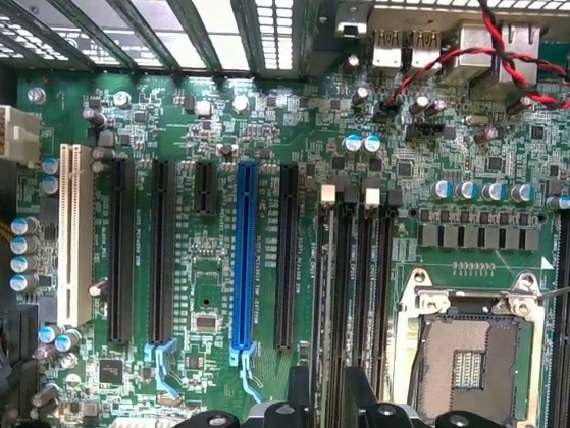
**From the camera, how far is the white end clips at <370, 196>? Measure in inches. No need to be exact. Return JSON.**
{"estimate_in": 7}

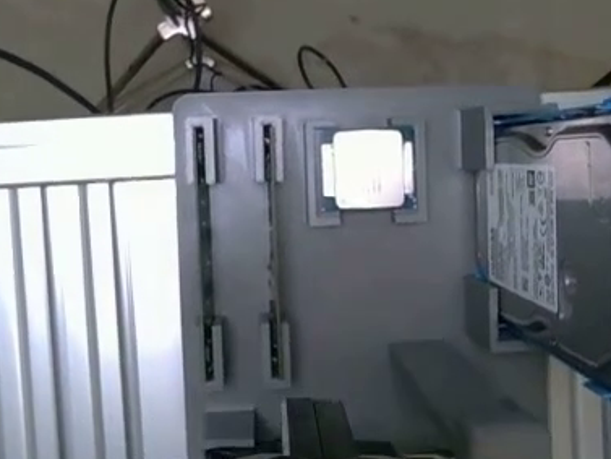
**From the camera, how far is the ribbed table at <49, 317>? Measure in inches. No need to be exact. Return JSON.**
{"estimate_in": 14}

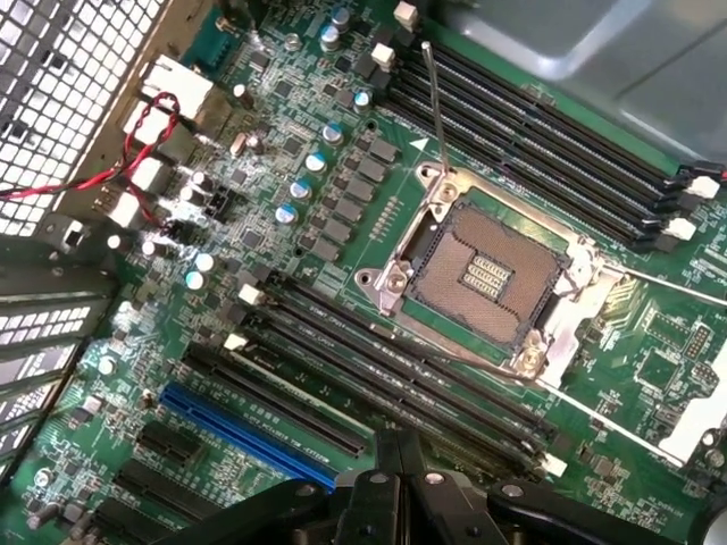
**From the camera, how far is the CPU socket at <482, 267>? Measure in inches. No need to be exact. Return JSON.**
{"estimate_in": 8}

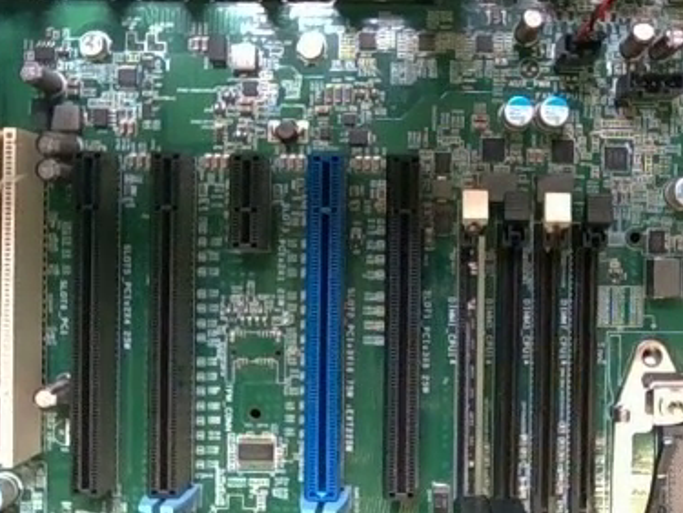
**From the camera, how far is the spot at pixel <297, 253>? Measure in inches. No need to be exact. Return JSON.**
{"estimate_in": 8}

